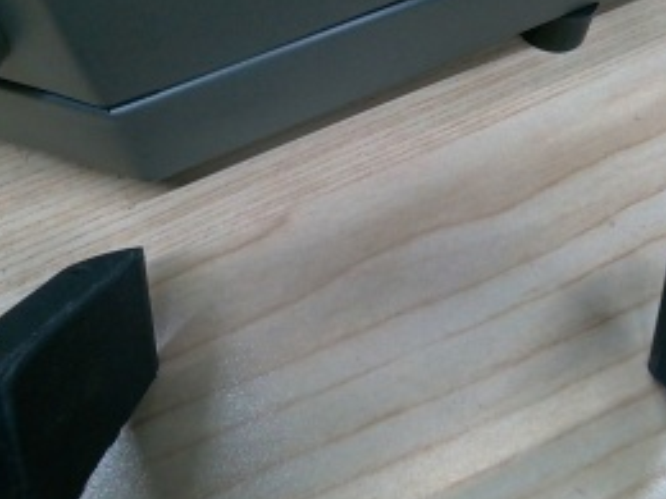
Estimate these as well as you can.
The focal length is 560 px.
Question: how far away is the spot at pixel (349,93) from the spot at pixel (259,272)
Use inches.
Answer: 1.7 inches

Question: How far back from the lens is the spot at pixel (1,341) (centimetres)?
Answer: 6.4 centimetres

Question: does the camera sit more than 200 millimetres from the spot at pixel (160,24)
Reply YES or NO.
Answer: NO

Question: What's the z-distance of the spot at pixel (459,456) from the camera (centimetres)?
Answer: 10.0 centimetres

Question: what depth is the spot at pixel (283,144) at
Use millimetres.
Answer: 133 millimetres

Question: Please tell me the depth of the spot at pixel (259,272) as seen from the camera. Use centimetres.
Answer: 11.8 centimetres

